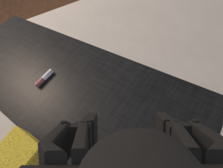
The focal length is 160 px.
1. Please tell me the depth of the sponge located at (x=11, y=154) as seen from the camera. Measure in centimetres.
21.6 cm
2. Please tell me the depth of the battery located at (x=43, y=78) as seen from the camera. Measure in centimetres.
32.8 cm
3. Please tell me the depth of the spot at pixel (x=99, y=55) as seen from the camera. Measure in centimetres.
35.2 cm
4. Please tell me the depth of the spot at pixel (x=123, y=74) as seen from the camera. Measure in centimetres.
31.1 cm
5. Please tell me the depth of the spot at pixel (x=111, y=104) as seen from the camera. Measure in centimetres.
27.9 cm
